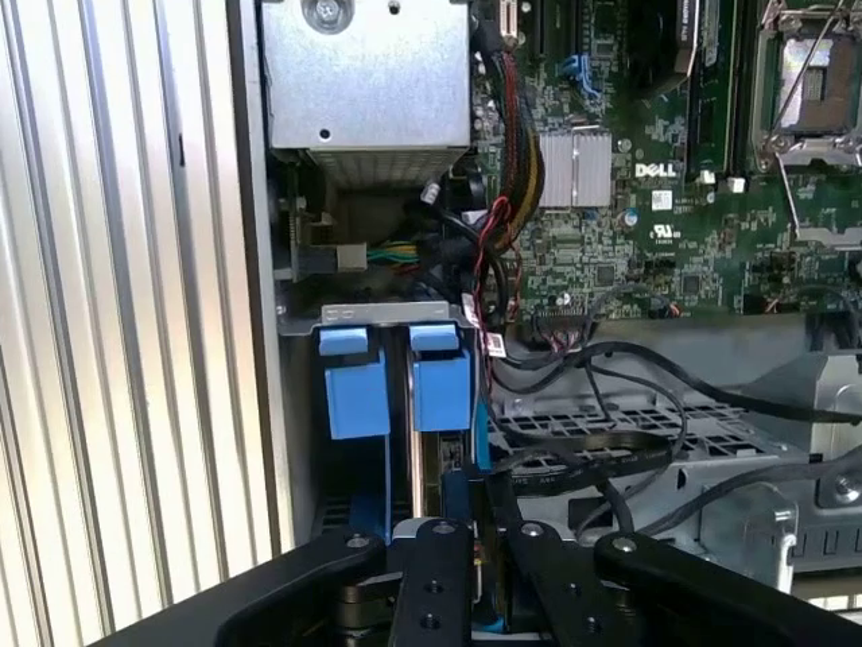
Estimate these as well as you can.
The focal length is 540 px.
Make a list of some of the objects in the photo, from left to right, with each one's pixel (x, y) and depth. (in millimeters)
1. silver metal power supply: [377, 92], 164 mm
2. black cable: [427, 278], 275 mm
3. black cable: [445, 217], 254 mm
4. black cable: [544, 361], 329 mm
5. black cable: [558, 370], 346 mm
6. silver heatsink: [578, 163], 313 mm
7. black cable: [595, 309], 333 mm
8. green motherboard: [694, 213], 335 mm
9. black cable: [736, 484], 250 mm
10. cpu socket: [807, 103], 330 mm

